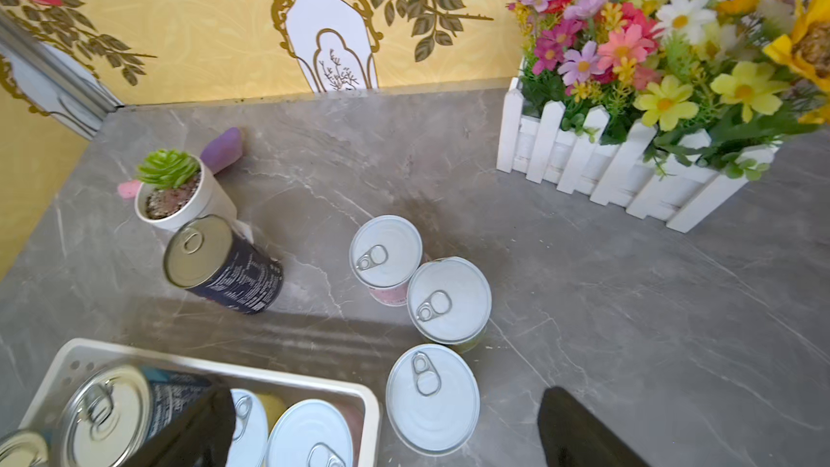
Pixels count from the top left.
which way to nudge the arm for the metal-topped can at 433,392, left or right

right

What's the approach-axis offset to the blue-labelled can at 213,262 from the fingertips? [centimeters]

20.0 centimeters

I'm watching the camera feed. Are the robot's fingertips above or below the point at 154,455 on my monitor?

above

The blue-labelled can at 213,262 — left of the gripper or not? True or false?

true

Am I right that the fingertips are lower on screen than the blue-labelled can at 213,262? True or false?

true

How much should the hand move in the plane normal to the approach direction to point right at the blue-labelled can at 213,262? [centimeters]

left: 16.2 centimeters, down: 8.9 centimeters

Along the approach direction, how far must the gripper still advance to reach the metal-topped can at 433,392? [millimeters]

119 millimeters

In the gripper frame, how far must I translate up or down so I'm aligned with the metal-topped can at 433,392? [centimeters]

down: 15.2 centimeters

